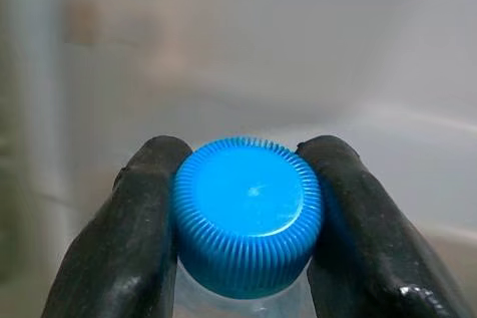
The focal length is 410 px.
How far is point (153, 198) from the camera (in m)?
0.069
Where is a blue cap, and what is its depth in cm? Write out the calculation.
Position in the image: (247, 210)
Edge pixels: (247, 137), (247, 298)
Size in pixels = 298 - 137 = 161 px
Real size ~ 3.1 cm
Depth = focal length * real size / size in pixels = 410 * 3.1 / 161 = 7.9 cm
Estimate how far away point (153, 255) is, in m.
0.061
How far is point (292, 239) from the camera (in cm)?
7.0
